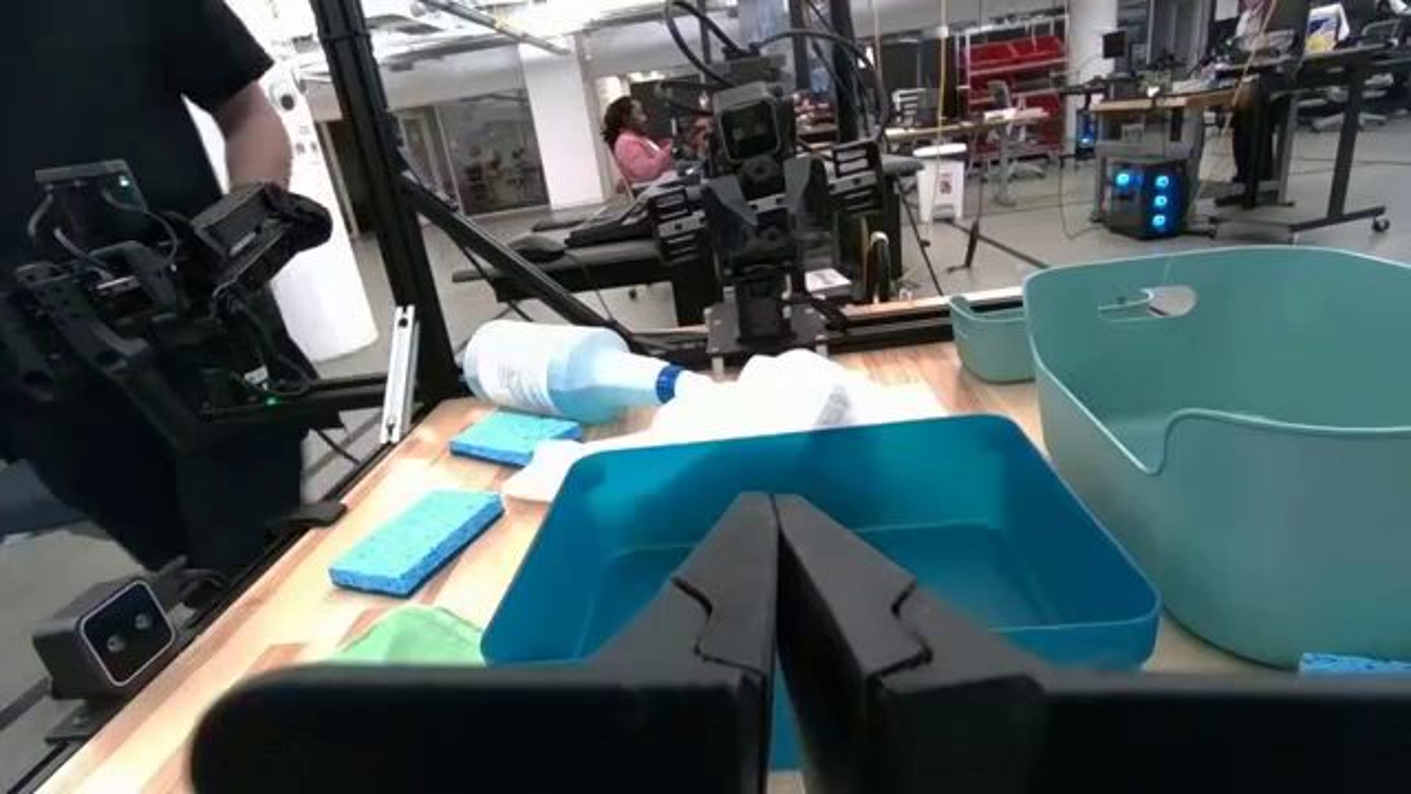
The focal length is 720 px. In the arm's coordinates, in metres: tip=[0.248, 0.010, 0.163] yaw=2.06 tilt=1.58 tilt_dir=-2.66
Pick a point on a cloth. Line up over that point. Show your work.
Cloth: at (419, 636)
Going straight down, the gripper lands: below the picture
Error right in the picture ~ -0.188 m
Error up in the picture ~ 0.221 m
Picture right, in the arm's axes = (cos(yaw), sin(yaw)) = (cos(2.06), sin(2.06)) = (-0.470, 0.883)
Picture up, in the arm's axes = (-sin(yaw), cos(yaw)) = (-0.883, -0.470)
Move = error right * picture right + error up * picture up = -0.188 * (-0.470, 0.883) + 0.221 * (-0.883, -0.470) = (-0.107, -0.270) m
Goal = tip + move = (0.248, 0.010) + (-0.107, -0.270) = (0.141, -0.260) m
Length of the move = sqrt((-0.107)**2 + (-0.270)**2) = 0.290 m
Lined up before the move (within 0.02 m)? 0.290 >= 0.02, so no
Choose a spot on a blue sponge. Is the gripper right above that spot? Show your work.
Blue sponge: at (400, 554)
Going straight down, the gripper lands: below the picture
Error right in the picture ~ -0.227 m
Error up in the picture ~ 0.297 m
Picture right, in the arm's axes = (cos(yaw), sin(yaw)) = (cos(2.06), sin(2.06)) = (-0.470, 0.883)
Picture up, in the arm's axes = (-sin(yaw), cos(yaw)) = (-0.883, -0.470)
Move = error right * picture right + error up * picture up = -0.227 * (-0.470, 0.883) + 0.297 * (-0.883, -0.470) = (-0.156, -0.340) m
Goal = tip + move = (0.248, 0.010) + (-0.156, -0.340) = (0.092, -0.330) m
Length of the move = sqrt((-0.156)**2 + (-0.340)**2) = 0.374 m
Lined up (within 0.02 m)? 0.374 >= 0.02, so no
